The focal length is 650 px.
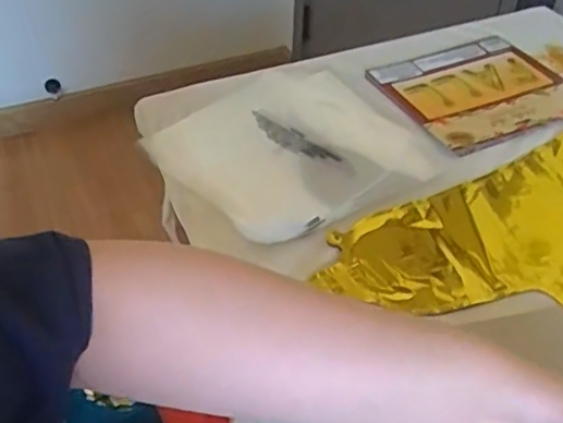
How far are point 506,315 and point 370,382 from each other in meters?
0.224

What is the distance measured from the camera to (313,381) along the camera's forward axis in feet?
1.071

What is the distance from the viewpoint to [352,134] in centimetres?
65.9

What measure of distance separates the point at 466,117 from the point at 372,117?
0.332 feet

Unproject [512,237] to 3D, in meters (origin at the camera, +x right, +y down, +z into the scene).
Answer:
(0.206, 0.023, 0.590)

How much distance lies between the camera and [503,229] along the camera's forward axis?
593 mm

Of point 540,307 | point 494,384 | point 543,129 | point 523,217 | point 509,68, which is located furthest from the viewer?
point 509,68

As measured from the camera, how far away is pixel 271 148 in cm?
66.2

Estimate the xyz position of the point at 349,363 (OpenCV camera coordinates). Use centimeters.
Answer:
(3.4, 7.6, 32.7)

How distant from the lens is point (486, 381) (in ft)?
1.047

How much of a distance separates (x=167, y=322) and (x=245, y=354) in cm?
4.3

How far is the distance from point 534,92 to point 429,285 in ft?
1.067

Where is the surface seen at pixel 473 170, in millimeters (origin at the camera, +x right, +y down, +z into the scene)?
(184, -39, 635)

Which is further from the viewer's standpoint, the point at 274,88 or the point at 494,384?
the point at 274,88

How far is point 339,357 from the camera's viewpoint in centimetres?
32.8

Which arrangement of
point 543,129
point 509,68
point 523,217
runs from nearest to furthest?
point 523,217 < point 543,129 < point 509,68

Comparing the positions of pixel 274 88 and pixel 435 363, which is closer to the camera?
pixel 435 363

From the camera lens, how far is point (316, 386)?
0.327 meters

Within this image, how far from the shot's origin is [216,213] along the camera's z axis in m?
0.572

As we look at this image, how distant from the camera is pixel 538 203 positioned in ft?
2.022

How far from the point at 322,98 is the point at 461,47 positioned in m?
0.229

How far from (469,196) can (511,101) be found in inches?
6.68

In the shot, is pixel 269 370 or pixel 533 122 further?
pixel 533 122
